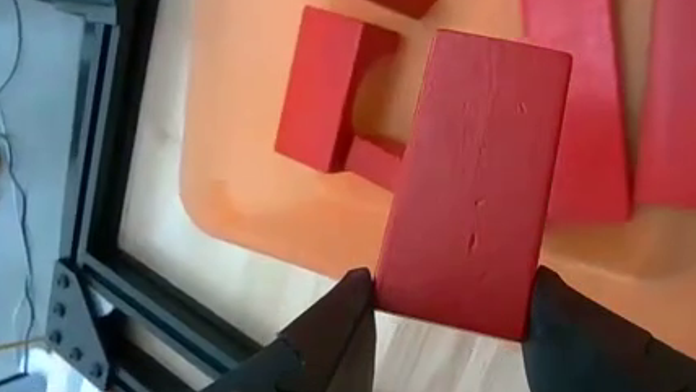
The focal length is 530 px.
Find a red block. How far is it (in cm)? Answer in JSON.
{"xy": [474, 184], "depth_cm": 10.0}
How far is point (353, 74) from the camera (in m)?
0.200
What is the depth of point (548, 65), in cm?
10.2
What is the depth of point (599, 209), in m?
0.180
